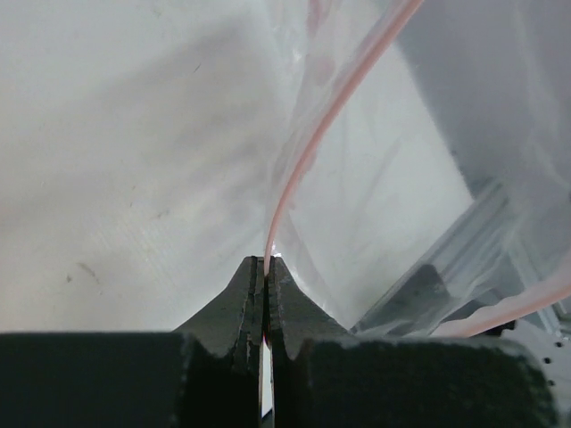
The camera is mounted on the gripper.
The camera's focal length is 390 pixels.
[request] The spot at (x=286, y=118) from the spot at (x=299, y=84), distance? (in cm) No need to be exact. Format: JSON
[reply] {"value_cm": 5}
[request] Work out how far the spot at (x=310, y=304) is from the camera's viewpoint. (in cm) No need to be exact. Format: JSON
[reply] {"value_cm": 10}
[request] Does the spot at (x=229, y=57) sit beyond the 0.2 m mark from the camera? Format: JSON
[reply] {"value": true}
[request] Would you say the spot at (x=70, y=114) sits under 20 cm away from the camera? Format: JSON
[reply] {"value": false}
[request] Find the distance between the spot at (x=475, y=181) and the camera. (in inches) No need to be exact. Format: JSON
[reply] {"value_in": 25}
